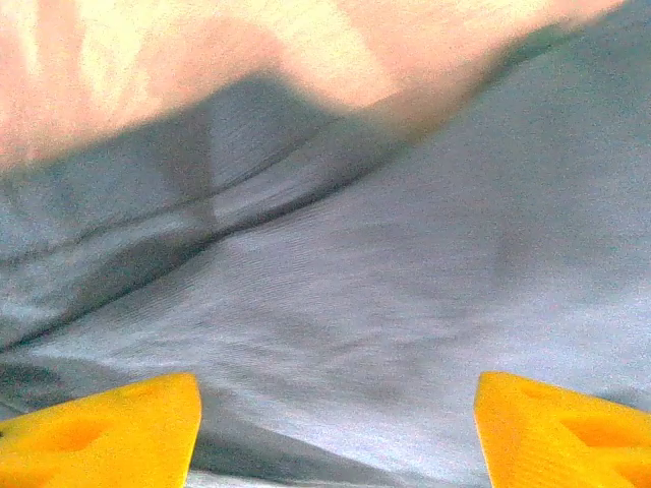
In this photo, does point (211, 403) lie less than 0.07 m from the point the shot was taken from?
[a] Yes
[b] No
[b]
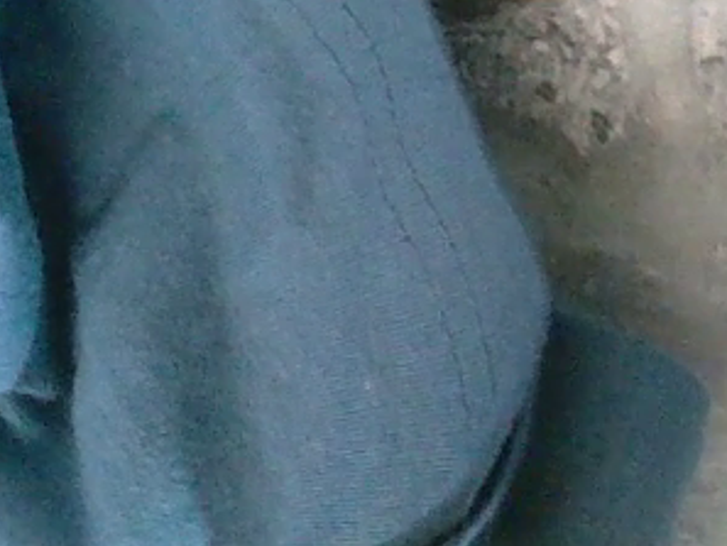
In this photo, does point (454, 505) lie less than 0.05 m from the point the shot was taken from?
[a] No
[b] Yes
[a]
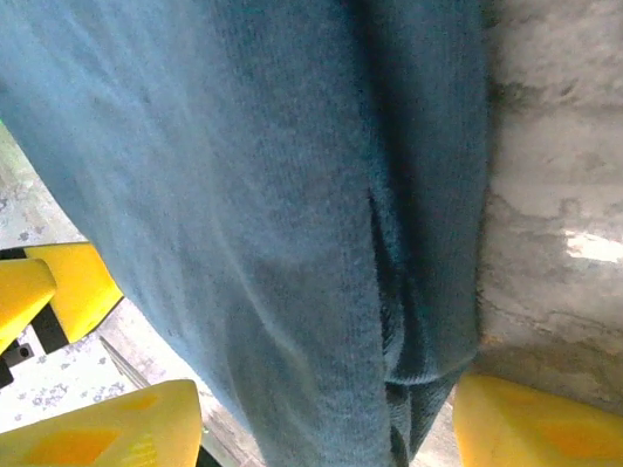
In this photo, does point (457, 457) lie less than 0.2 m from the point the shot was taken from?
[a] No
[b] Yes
[b]
